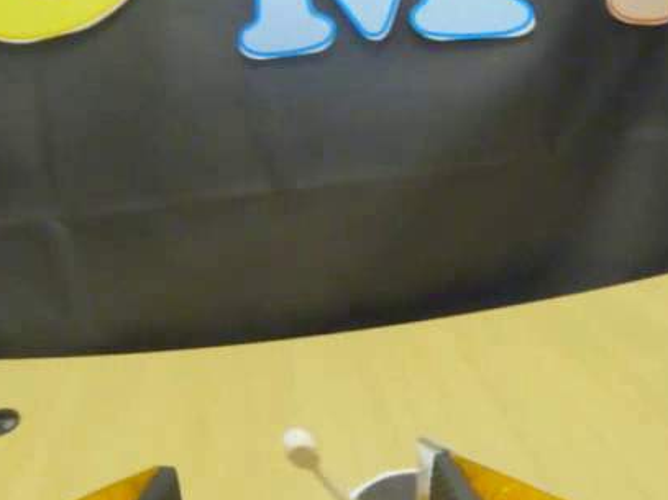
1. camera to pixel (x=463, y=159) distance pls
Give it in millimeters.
688 mm
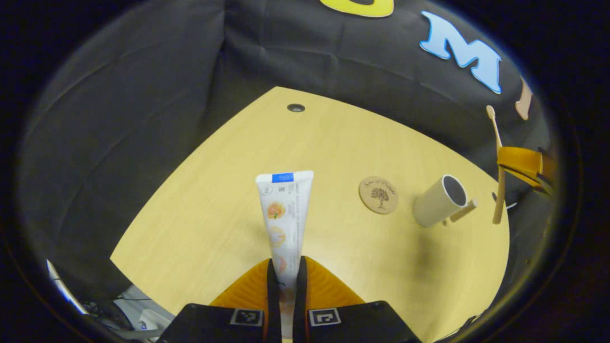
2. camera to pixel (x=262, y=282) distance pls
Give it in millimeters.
91 mm
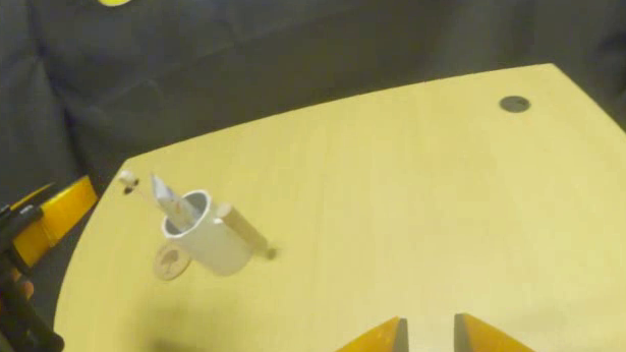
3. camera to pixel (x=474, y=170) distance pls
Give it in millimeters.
411 mm
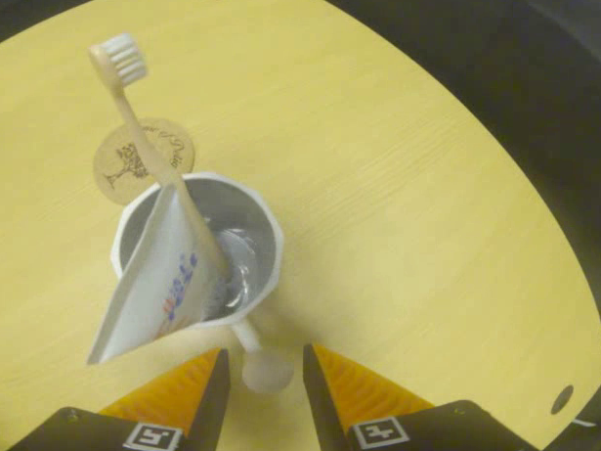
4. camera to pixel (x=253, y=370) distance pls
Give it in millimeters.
123 mm
